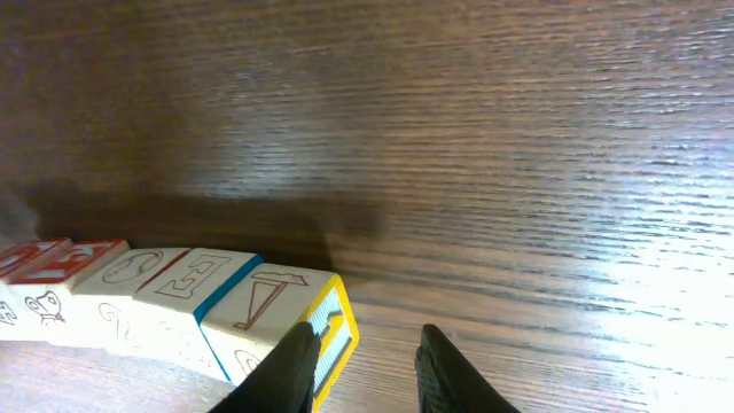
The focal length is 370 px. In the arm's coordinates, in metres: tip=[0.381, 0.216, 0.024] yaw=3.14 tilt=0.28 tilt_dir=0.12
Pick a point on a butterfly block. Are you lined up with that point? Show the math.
Butterfly block: at (283, 296)
Going straight down, the gripper lands at: (391, 269)
Offset right in the picture ~ -0.030 m
Offset up in the picture ~ -0.003 m
Picture right, in the arm's axes = (cos(yaw), sin(yaw)) = (cos(3.14), sin(3.14)) = (-1.000, 0.002)
Picture up, in the arm's axes = (-sin(yaw), cos(yaw)) = (-0.002, -1.000)
Move = offset right * picture right + offset up * picture up = -0.030 * (-1.000, 0.002) + (-0.003) * (-0.002, -1.000) = (0.030, 0.003) m
Goal = tip + move = (0.381, 0.216) + (0.030, 0.003) = (0.411, 0.219) m
Distance to move = sqrt(0.030**2 + 0.003**2) = 0.030 m
Lined up (within 0.02 m)? 0.030 >= 0.02, so no
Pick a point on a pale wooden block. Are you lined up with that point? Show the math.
Pale wooden block: at (174, 302)
Going straight down, the gripper lands at: (391, 269)
Offset right in the picture ~ -0.064 m
Offset up in the picture ~ -0.006 m
Picture right, in the arm's axes = (cos(yaw), sin(yaw)) = (cos(3.14), sin(3.14)) = (-1.000, 0.002)
Picture up, in the arm's axes = (-sin(yaw), cos(yaw)) = (-0.002, -1.000)
Move = offset right * picture right + offset up * picture up = -0.064 * (-1.000, 0.002) + (-0.006) * (-0.002, -1.000) = (0.064, 0.006) m
Goal = tip + move = (0.381, 0.216) + (0.064, 0.006) = (0.445, 0.222) m
Distance to move = sqrt(0.064**2 + 0.006**2) = 0.064 m
Lined up (within 0.02 m)? 0.064 >= 0.02, so no
